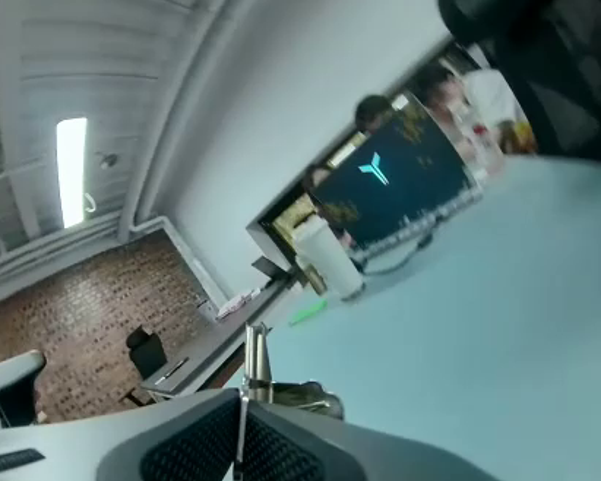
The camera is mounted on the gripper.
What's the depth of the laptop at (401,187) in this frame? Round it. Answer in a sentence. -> Measured from the camera, the laptop at (401,187) is 22 inches away.
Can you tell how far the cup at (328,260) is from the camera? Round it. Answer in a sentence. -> The cup at (328,260) has a depth from the camera of 19 inches.
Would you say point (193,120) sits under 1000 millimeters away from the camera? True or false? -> false
